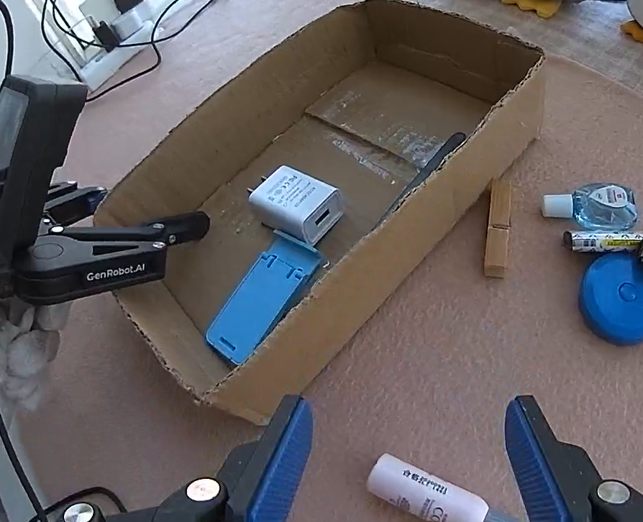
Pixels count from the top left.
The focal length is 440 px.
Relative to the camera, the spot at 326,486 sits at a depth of 7.8in.
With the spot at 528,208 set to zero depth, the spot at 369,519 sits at -2.1in.
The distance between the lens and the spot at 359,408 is 8.4in.
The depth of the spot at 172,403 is 9.8in.
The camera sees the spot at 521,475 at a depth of 3.4in.
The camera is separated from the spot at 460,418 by 7.6in.
